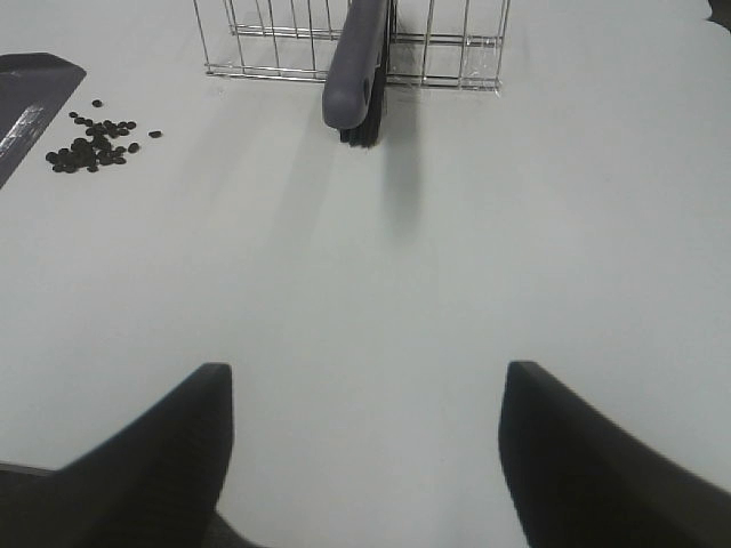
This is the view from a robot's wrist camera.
Ignoring sideways offset, the brush handle near (352, 62) is ahead of the fingertips along the gripper's axis by 27.6 cm.
The lateral offset of the brush handle near (352, 62) from the gripper fingertips is 0.3 cm left.
In the eye-in-hand camera, the up/down gap between the gripper's aim and the brush handle near (352, 62) is 5.7 cm up.
